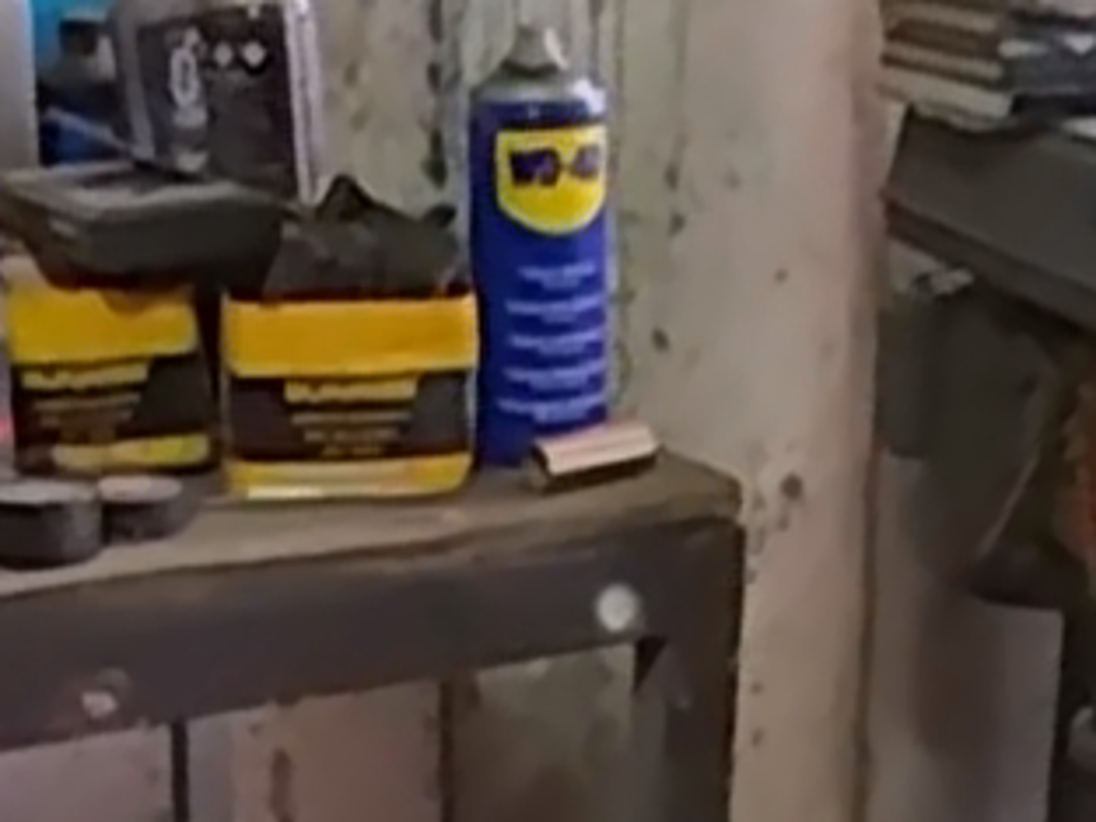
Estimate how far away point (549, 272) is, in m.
1.120
